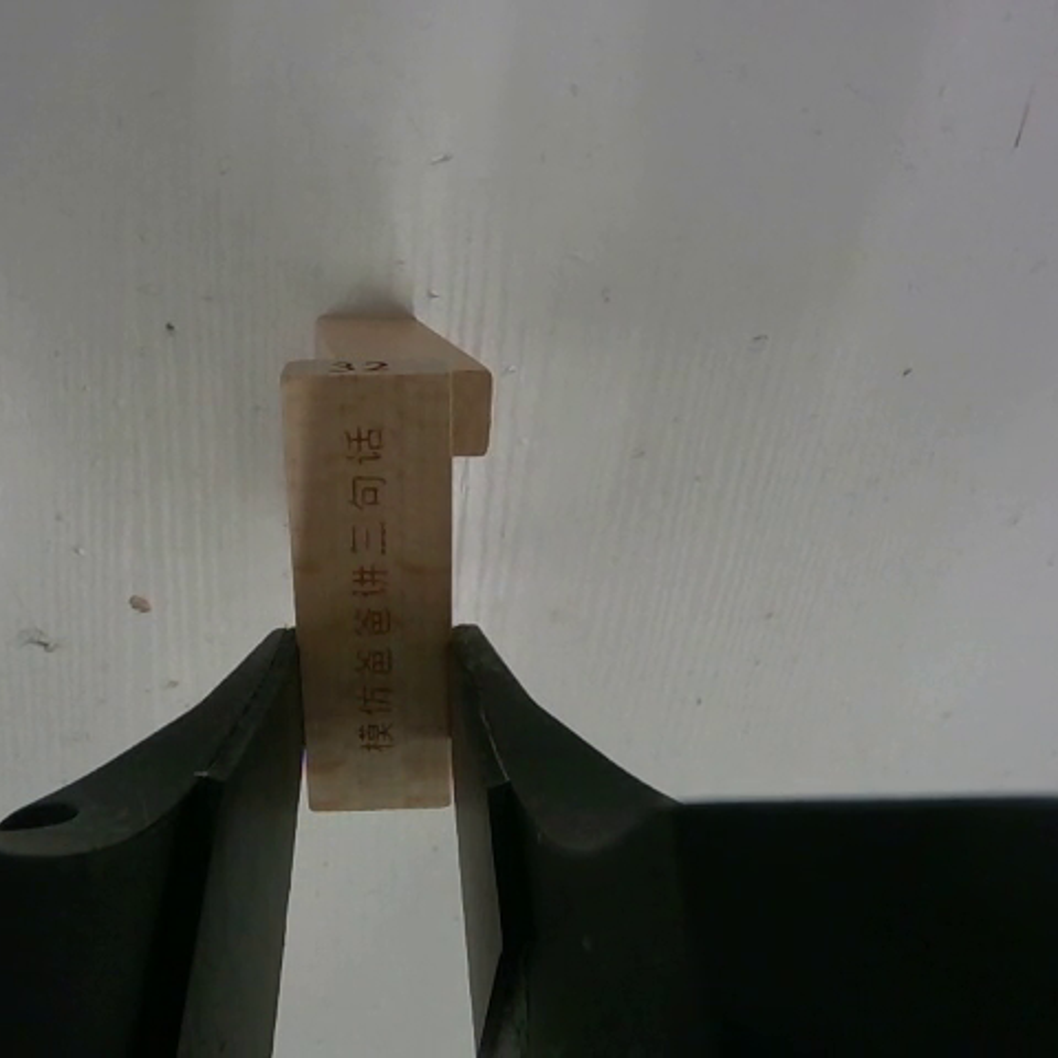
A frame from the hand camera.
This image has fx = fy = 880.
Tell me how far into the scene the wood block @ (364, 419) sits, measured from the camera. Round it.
13 cm.
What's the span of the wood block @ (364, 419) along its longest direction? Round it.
7 cm.
